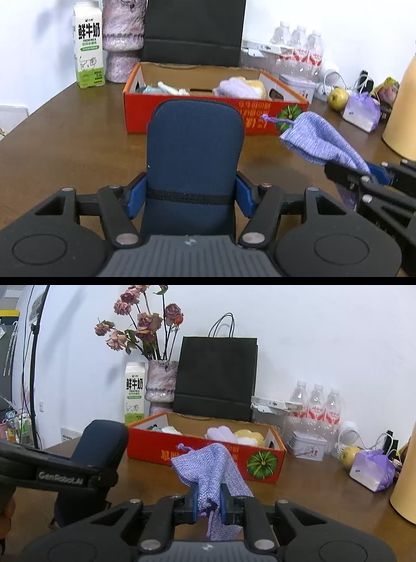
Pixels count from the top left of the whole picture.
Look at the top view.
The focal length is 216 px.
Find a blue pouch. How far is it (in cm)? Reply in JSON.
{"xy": [194, 162], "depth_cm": 13.5}
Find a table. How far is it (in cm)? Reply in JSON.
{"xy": [77, 138], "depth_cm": 31.7}
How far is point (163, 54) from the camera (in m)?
0.541
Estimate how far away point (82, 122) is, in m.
0.364
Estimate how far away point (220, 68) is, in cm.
53.6
